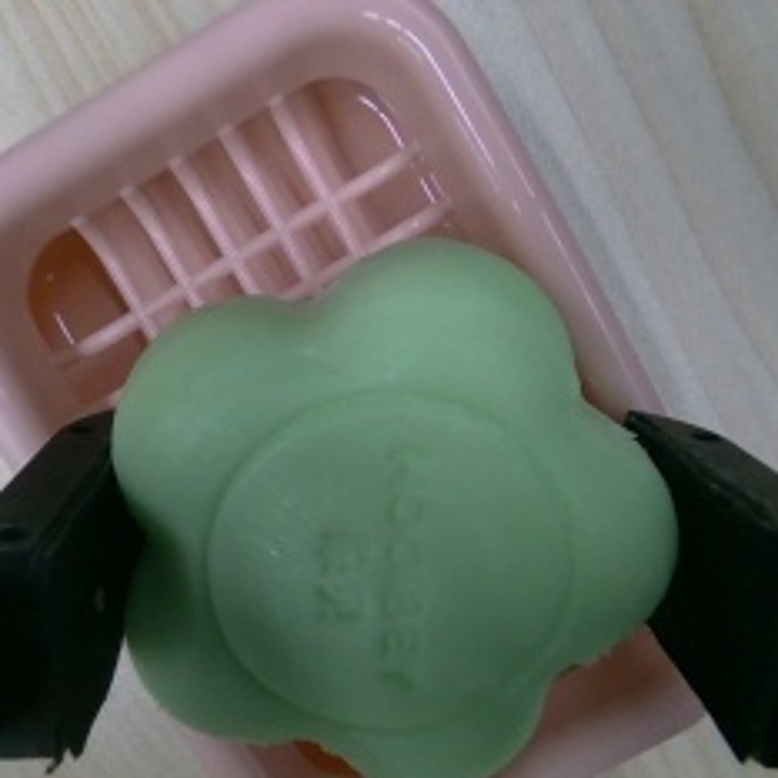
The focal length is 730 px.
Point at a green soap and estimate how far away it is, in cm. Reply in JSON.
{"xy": [405, 515], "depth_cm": 6.8}
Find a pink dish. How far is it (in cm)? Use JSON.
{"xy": [308, 141], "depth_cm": 11.7}
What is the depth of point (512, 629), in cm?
7.0
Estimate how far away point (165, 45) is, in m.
0.13
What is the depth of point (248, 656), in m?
0.07
